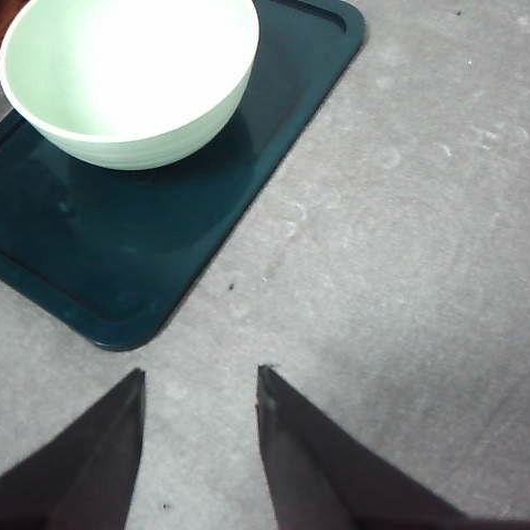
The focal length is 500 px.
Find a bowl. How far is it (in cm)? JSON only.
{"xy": [129, 83], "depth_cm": 30.7}
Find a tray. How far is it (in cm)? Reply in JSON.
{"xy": [105, 247], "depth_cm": 27.1}
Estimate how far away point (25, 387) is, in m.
0.245
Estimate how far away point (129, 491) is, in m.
0.106
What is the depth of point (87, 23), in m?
0.293
